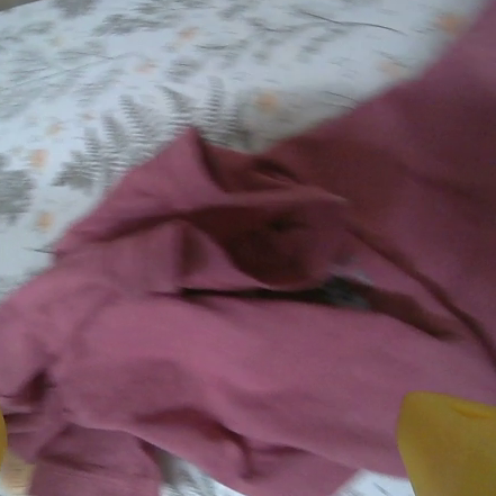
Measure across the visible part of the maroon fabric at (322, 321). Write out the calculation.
Actual size ≈ 16.9 cm
Edge pixels: (245, 155), (393, 472)
Apparent size = sqrt((393 - 245)^2 + (472 - 155)^2) = 350 px
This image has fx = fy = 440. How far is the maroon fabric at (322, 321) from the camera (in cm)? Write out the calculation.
Depth = focal length * actual size / apparent size = 440 * 16.9 / 350 = 21.2 cm
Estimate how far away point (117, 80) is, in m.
0.348
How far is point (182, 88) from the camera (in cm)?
32.1
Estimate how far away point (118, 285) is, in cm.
19.1
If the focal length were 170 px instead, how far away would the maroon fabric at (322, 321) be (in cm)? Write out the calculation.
Depth = focal length * actual size / apparent size = 170 * 16.9 / 350 = 8.2 cm
